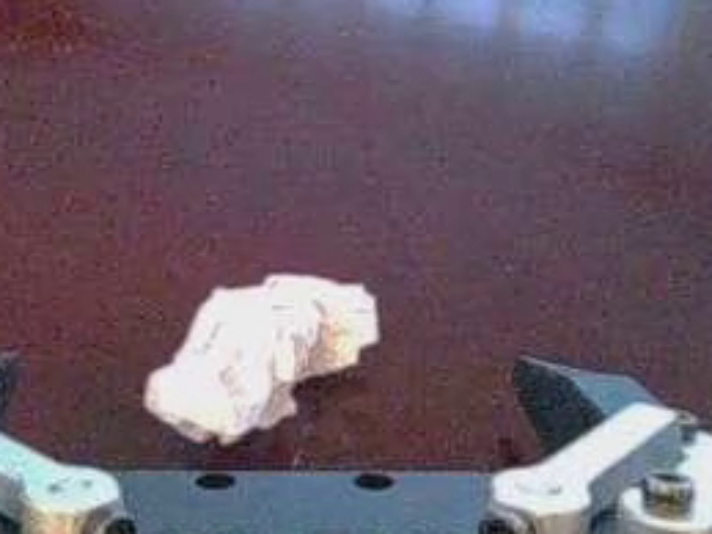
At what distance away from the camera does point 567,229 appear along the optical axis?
10.97 inches

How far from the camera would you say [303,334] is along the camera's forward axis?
226 millimetres

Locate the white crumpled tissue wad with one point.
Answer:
(265, 359)

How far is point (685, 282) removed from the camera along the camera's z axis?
0.877 feet

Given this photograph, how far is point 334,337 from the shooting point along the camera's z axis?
236mm

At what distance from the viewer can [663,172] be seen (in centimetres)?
29.7

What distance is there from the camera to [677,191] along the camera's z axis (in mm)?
291

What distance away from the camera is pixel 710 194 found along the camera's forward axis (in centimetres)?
29.0
